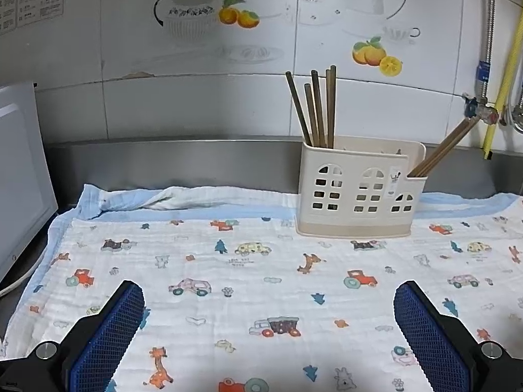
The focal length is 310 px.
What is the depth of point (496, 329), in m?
0.292
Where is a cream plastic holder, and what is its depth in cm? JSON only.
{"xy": [356, 191], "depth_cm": 43.4}
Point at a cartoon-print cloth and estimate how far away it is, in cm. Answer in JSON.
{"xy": [269, 390], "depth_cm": 24.8}
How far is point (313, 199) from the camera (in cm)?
44.6
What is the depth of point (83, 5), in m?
0.390
